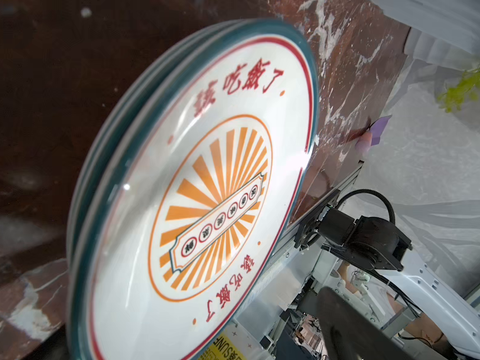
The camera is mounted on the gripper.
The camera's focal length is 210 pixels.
Own-frame vertical gripper shift toward the top round plate seen at (x=192, y=204) = up
the outer plate seen at (x=125, y=111) offset left or right of the gripper (cm; use signs: + is right) = -2.7
left/right shift for the top round plate seen at (x=192, y=204) (cm; use signs: + is right) = -1.2
the top round plate seen at (x=192, y=204) axial distance ahead of gripper (cm) = 3.4
